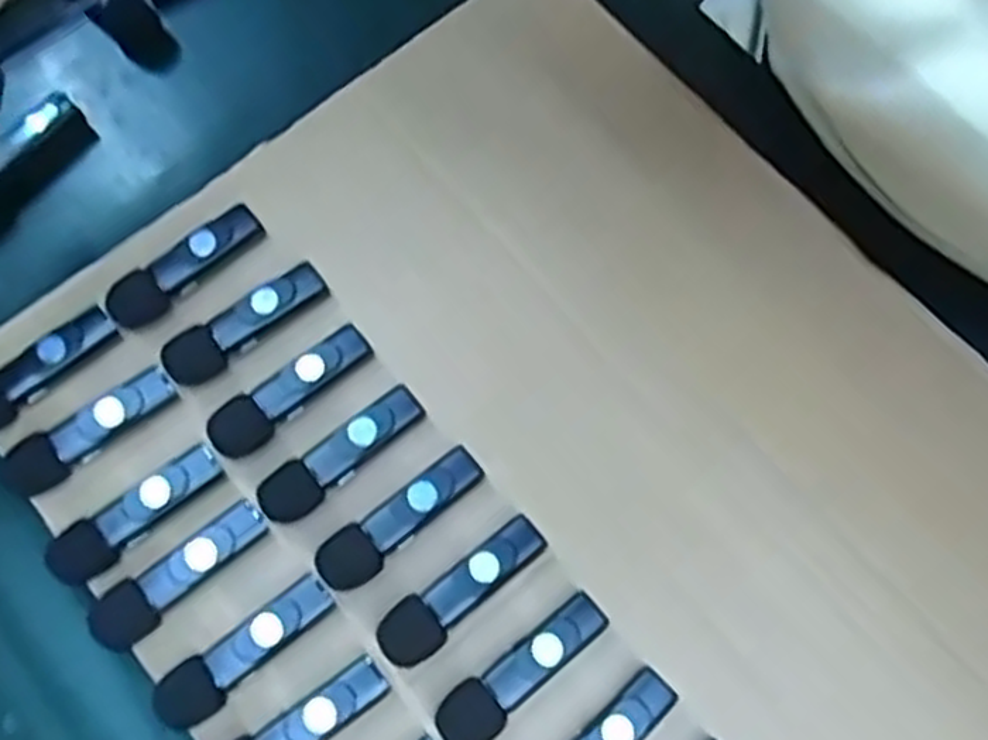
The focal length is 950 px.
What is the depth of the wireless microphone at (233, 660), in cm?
31.6
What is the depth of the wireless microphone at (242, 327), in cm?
35.2
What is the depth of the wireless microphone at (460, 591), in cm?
32.2
